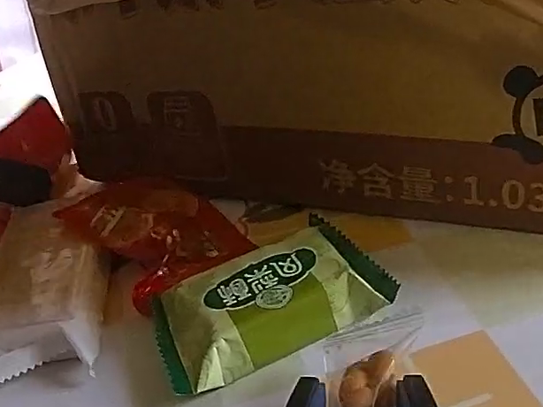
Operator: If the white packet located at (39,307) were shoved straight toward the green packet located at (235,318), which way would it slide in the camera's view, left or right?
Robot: right
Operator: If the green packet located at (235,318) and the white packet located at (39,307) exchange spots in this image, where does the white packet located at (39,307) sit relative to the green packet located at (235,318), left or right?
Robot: right
